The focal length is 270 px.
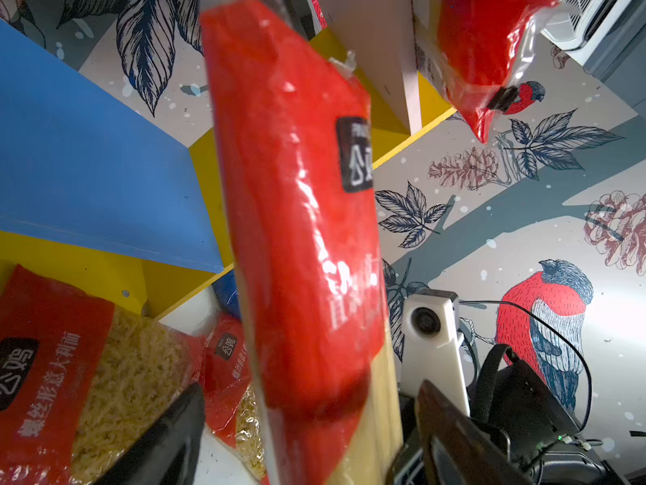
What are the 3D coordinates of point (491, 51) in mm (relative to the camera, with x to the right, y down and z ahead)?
(81, -86, 134)

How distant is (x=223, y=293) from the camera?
1.648ft

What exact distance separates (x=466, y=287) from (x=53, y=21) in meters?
0.931

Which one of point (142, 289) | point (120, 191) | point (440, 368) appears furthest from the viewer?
point (142, 289)

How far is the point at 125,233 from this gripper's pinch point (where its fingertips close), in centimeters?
21.8

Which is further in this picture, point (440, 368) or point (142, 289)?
point (142, 289)

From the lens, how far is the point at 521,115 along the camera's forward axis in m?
0.724

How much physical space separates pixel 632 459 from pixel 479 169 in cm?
64.9

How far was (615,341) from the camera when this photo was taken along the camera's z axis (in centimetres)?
62.4

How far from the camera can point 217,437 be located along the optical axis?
1.199ft

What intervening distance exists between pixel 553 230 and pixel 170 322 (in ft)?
2.726

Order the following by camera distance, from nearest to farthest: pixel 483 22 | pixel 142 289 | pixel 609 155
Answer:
1. pixel 483 22
2. pixel 142 289
3. pixel 609 155

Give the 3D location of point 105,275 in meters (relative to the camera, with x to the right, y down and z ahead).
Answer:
(-0.276, 0.038, 0.330)

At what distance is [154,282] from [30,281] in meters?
0.135

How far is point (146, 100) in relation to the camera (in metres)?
0.525

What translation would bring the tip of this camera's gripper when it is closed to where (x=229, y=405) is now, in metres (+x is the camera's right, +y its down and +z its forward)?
(-0.124, 0.160, 0.278)

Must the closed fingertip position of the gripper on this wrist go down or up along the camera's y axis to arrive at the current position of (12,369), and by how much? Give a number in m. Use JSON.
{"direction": "down", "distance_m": 0.042}

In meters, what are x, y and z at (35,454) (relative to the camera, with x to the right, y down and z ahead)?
(-0.211, 0.145, 0.191)

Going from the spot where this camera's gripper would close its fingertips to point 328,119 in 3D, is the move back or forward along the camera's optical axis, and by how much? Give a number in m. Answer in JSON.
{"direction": "back", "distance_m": 0.020}

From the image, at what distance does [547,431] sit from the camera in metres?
0.228

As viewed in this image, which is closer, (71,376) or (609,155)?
(71,376)

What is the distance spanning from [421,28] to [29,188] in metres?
0.275

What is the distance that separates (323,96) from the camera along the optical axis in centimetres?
7.2

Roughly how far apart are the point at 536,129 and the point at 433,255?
38.6cm

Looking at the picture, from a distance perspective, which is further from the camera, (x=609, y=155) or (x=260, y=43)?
(x=609, y=155)

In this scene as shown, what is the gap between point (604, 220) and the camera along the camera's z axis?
646 millimetres

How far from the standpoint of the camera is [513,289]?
689 millimetres
